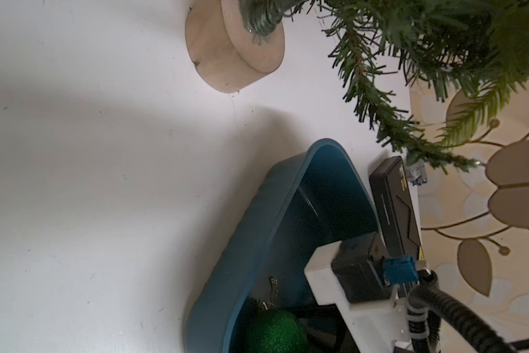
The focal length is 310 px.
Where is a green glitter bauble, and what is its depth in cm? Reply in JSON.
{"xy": [277, 336], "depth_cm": 27.0}
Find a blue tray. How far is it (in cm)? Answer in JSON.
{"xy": [309, 209], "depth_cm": 37.8}
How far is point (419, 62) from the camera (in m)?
0.211
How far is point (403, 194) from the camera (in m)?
0.525
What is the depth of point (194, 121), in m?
0.270
